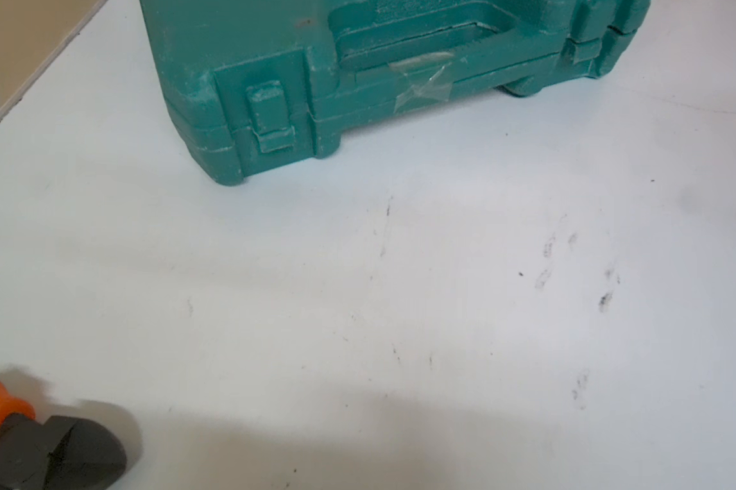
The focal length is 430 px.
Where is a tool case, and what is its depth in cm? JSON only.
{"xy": [323, 22], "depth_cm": 18.3}
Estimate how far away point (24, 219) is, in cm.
20.5
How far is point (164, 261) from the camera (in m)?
0.19
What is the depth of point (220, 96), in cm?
17.2
